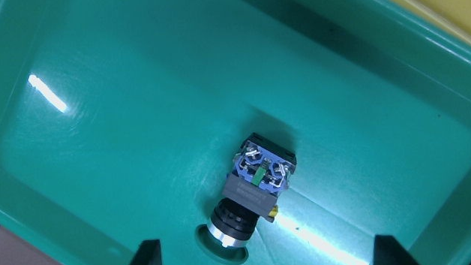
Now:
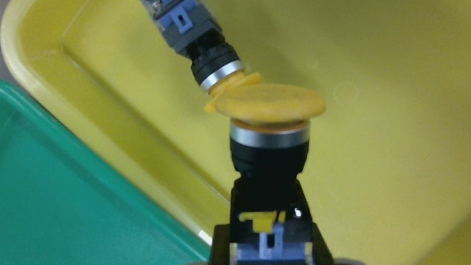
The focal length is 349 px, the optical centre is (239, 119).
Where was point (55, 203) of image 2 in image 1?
[143, 5]
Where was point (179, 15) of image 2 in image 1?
out of view
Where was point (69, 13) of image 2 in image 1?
out of view
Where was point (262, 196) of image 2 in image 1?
out of view
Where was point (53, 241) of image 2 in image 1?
[146, 52]
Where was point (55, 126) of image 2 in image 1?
out of view
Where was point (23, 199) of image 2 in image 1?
[107, 8]
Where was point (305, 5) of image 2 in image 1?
out of view
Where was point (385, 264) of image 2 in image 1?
out of view
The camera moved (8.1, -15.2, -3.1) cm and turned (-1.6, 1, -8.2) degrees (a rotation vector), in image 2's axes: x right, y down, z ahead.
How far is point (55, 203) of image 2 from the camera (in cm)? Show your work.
In image 1: (143, 5)
Lens distortion: small
Corrected for the turn = (143, 5) rotated by (1.6, -1, 8.2) degrees = (154, -20)
Parallax in y = -20 - 203 = -223 px
Pixels from centre = -20 - 119 = -139 px
Depth = (focal length · move down - pixels from centre · move ahead) / parallax = (349 · (-15.2) - (-139) · (-3.1)) / (-223) = (-5304.8 - 430.9) / (-223) = -5735.7 / (-223) = 25.7 cm
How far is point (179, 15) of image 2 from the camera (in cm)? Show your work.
In image 1: out of view, so can't triangulate
Estimated depth ≈ 19.2 cm
